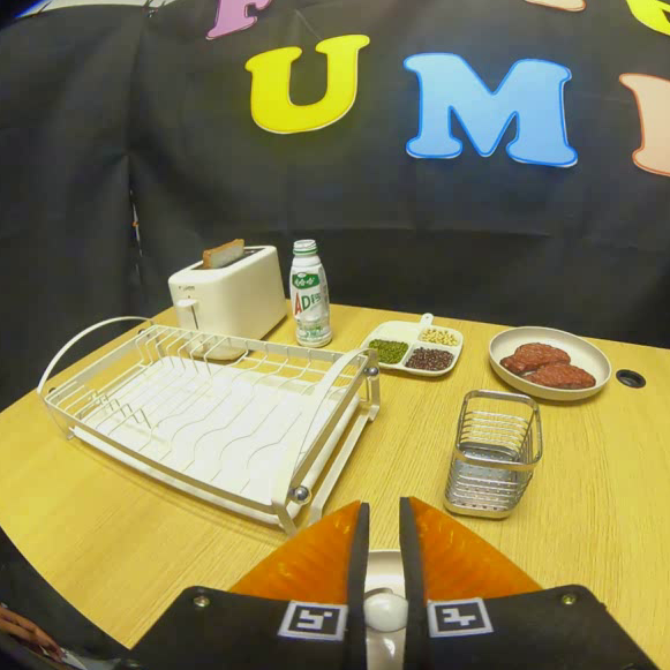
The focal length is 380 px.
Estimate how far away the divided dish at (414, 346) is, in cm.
63.2
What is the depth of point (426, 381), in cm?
53.4
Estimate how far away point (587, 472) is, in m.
0.357
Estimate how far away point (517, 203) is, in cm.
65.1
